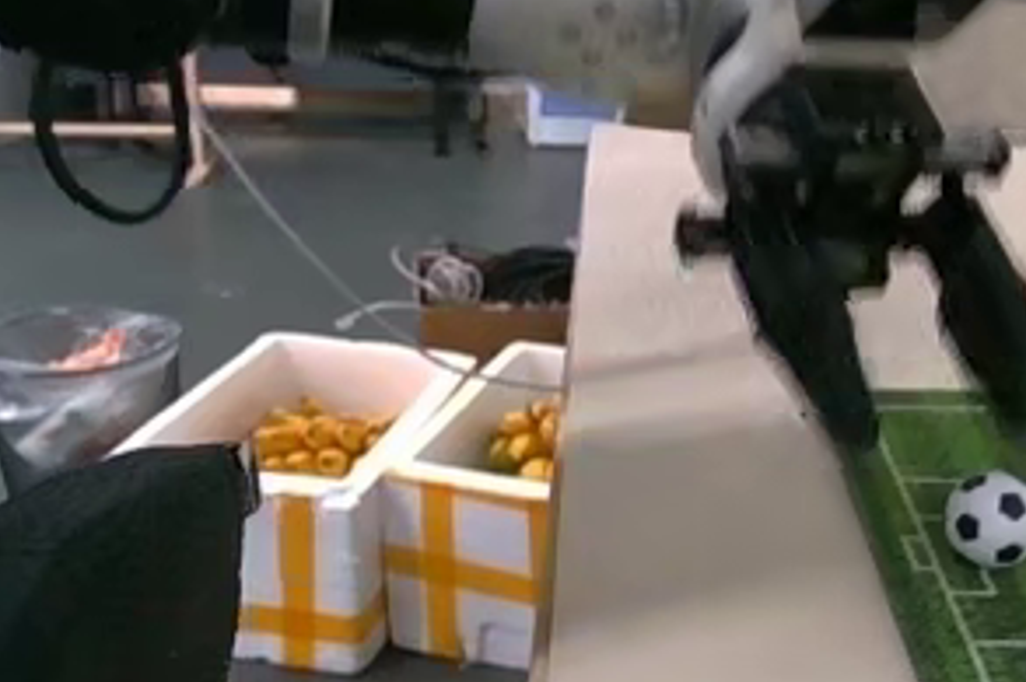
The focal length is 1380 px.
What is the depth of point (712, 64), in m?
0.382
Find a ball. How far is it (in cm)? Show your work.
Position in the image: (996, 519)
Edge pixels: (994, 470), (994, 568)
Size in pixels = 568 - 470 = 98 px
Actual size: about 2.2 cm
Distance = focal length * actual size / size in pixels = 1380 * 2.2 / 98 = 31.0 cm
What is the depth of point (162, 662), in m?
0.081
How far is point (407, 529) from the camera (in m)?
1.444
